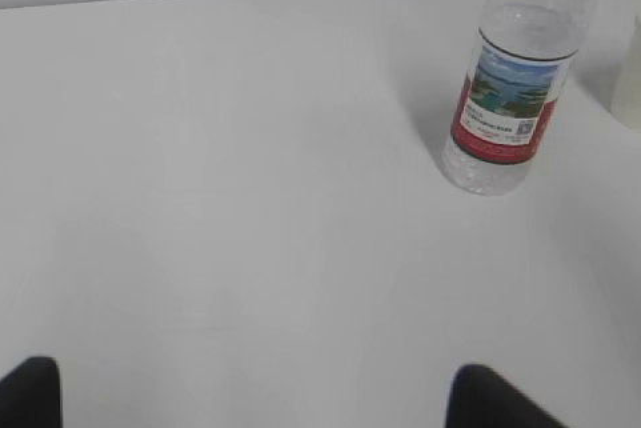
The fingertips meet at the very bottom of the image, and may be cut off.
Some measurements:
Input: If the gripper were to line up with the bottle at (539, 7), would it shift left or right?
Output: Right
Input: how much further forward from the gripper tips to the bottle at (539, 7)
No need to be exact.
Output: ~30 cm
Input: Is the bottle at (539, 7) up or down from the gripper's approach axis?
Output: Up
